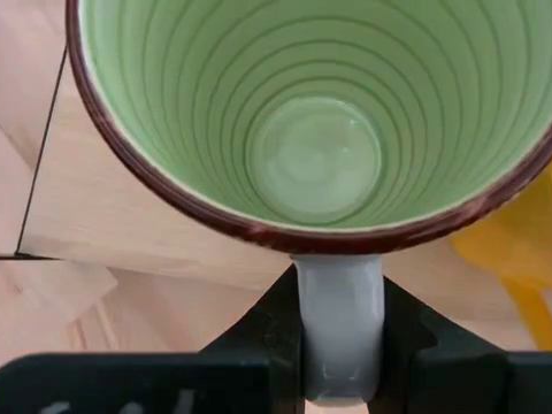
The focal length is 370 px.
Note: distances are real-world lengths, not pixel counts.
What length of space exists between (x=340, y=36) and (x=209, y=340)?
0.18 metres

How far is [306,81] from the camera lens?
5.82 inches

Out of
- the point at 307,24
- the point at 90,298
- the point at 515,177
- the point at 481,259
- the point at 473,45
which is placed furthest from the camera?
the point at 90,298

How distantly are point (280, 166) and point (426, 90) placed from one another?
67 millimetres

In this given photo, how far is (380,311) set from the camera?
0.07 m

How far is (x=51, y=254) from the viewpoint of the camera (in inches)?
7.64

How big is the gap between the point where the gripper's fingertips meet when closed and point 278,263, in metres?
0.09

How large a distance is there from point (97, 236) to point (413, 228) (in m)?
0.18

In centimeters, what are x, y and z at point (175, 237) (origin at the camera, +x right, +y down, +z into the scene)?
(-5.2, 1.6, 19.6)

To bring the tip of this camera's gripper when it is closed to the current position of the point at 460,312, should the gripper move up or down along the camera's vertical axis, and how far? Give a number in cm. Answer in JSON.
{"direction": "down", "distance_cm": 3.7}

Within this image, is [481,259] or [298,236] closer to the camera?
[298,236]

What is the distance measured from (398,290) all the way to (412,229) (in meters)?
0.03

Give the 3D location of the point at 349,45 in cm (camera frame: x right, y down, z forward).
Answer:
(2.5, -5.6, 12.8)

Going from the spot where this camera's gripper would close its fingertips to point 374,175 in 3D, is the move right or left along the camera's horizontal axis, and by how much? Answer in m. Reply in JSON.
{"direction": "right", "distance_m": 0.025}

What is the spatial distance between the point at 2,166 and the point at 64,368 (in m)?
0.27

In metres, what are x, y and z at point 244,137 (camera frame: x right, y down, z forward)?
(-0.012, -0.028, 0.151)

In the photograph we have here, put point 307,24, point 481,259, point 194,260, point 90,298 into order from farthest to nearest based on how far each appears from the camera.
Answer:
point 90,298 → point 194,260 → point 481,259 → point 307,24

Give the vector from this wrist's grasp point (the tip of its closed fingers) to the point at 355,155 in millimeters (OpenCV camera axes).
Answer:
(17, -41, 48)

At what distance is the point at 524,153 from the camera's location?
6.2 centimetres

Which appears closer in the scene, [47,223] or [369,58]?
[369,58]

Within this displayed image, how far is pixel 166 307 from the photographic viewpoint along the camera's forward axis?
9.17 inches

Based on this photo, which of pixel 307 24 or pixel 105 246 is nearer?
pixel 307 24

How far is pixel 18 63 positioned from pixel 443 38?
0.27 m

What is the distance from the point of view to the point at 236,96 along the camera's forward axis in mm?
135

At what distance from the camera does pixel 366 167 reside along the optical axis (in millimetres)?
156

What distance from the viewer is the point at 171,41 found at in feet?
0.32

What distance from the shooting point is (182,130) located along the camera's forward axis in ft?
0.35
